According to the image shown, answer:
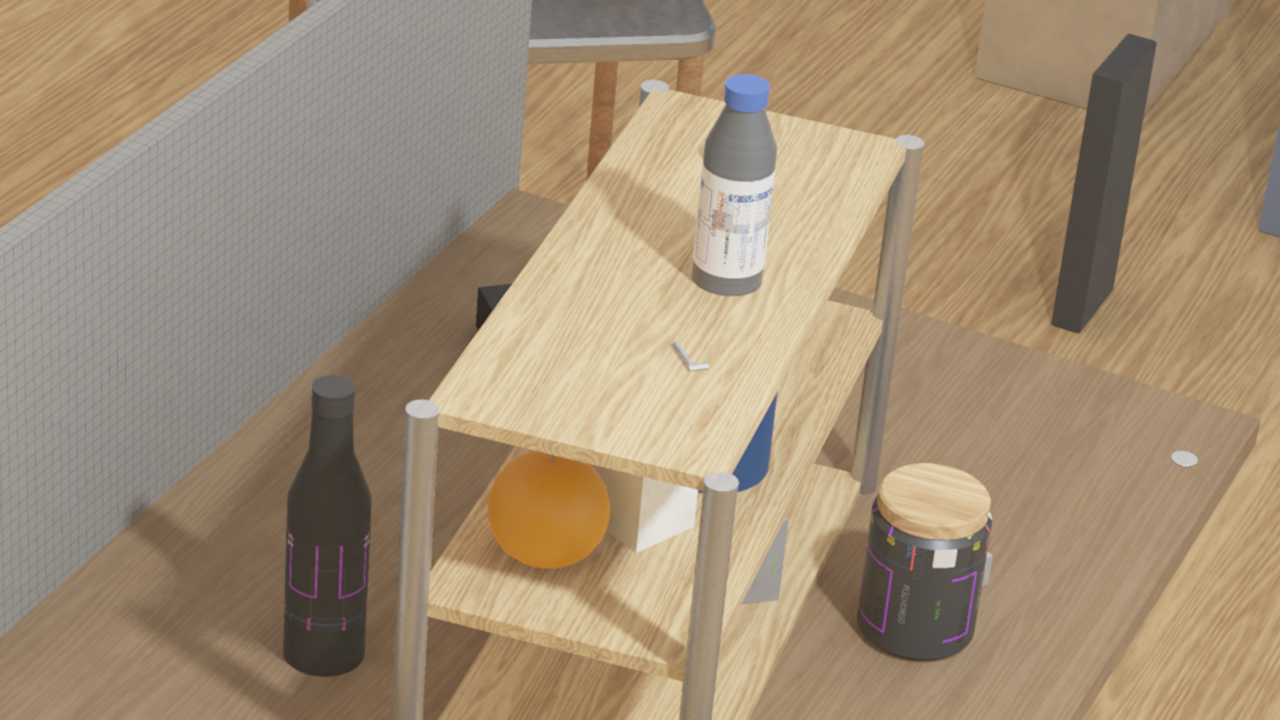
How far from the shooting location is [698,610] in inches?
86.48

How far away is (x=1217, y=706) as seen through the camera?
3525 millimetres

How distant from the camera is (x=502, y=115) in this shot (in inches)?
119.38

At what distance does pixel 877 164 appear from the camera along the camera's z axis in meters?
2.531

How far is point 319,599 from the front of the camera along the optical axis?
2.428m

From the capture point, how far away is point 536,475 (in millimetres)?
2283

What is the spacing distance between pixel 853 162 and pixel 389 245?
522 mm

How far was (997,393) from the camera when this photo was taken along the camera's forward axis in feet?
9.410

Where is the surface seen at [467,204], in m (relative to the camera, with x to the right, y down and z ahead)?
(-0.153, -0.138, 3.020)

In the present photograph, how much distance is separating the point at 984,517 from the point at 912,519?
0.186ft

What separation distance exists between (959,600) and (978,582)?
22mm

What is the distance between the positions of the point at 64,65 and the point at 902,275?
2.171 meters

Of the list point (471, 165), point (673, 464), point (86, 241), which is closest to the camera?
point (673, 464)

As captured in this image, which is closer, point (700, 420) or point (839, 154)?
point (700, 420)

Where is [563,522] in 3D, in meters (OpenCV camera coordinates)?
(-0.051, 0.109, 2.275)

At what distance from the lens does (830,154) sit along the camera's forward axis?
8.329 feet

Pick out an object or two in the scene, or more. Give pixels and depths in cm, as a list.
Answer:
- coin (1184, 459): 280.0 cm
- jar (924, 562): 248.4 cm

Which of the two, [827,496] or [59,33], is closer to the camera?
[827,496]
